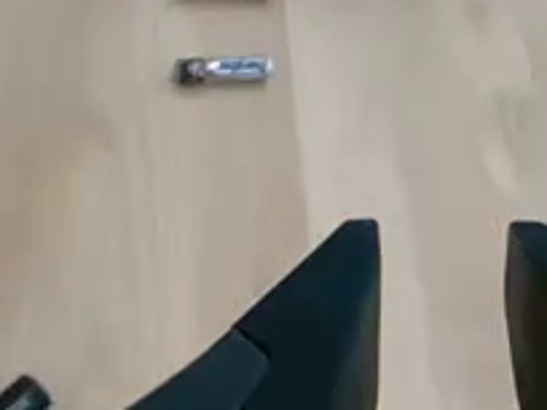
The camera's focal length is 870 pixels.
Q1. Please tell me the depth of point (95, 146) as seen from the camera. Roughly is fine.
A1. about 353 mm

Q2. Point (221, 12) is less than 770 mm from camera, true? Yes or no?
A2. yes

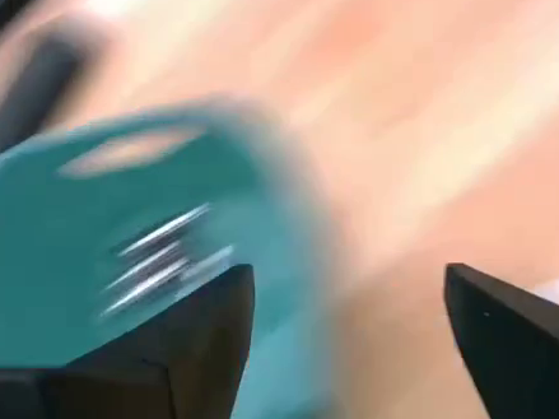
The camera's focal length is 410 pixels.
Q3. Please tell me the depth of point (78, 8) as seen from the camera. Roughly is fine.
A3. about 293 mm

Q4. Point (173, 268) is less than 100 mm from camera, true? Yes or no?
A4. no

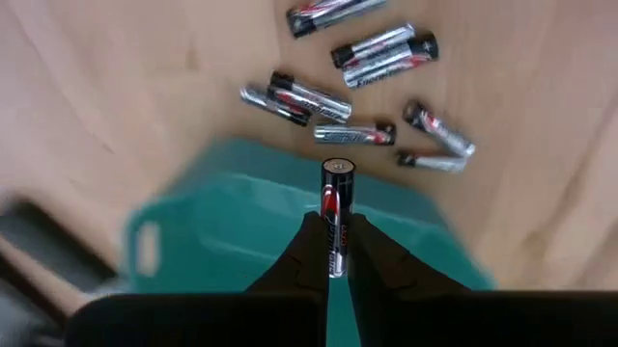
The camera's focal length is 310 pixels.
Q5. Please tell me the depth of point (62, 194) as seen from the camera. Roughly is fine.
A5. about 244 mm

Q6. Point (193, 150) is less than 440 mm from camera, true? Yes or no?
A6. yes

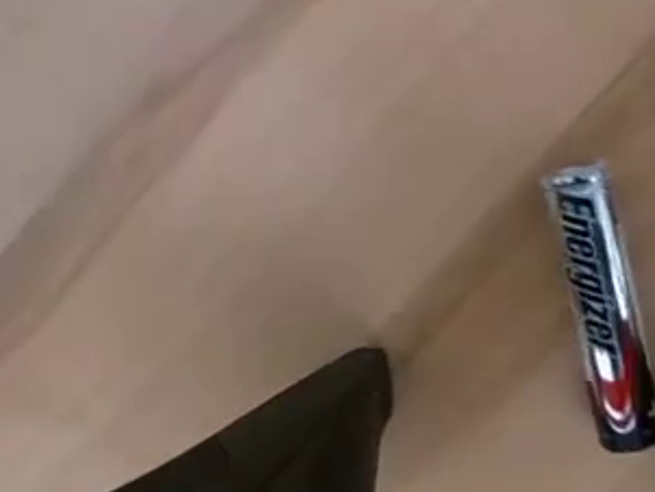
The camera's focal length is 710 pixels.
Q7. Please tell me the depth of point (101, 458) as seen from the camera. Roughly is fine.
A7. about 98 mm

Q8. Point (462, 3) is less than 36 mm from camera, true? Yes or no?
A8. no

